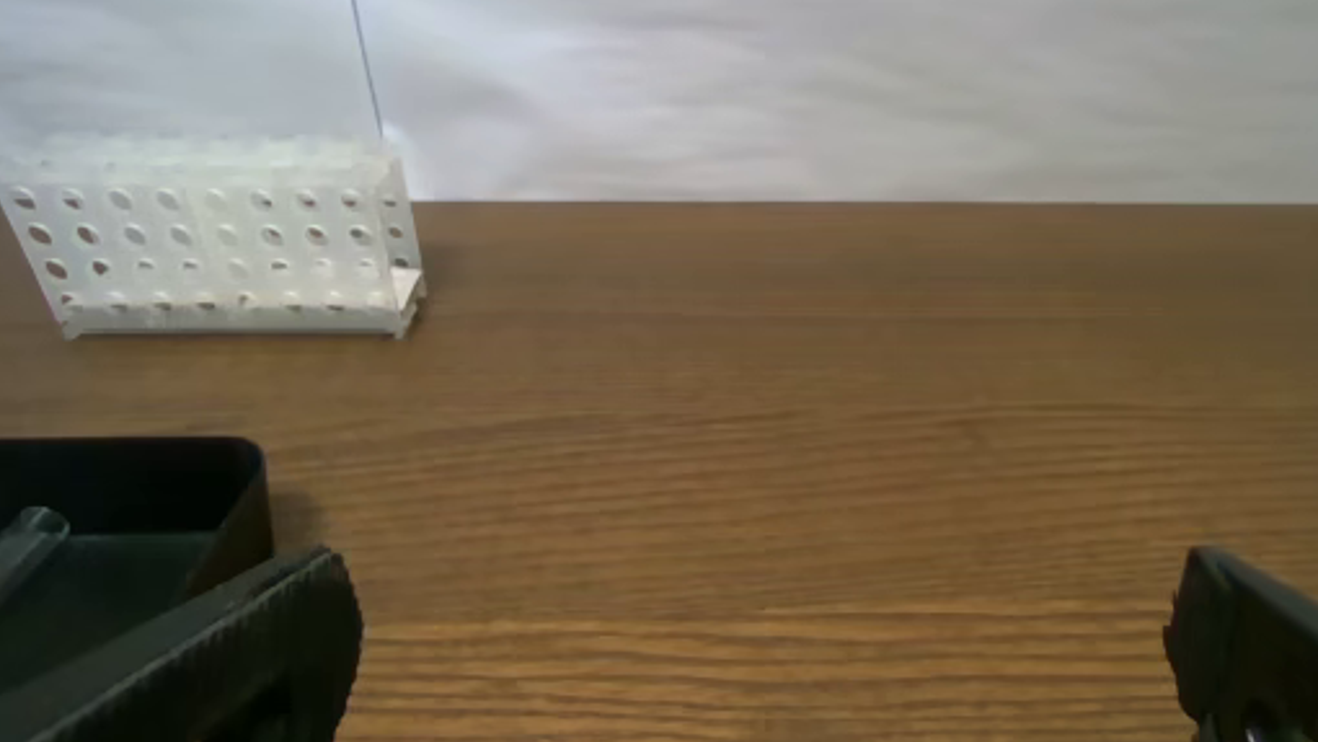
(1) How wide should I open the fingers to get around the white rack near 187,236? Report lengths in millimeters. Leave out the unit.
Solution: 101
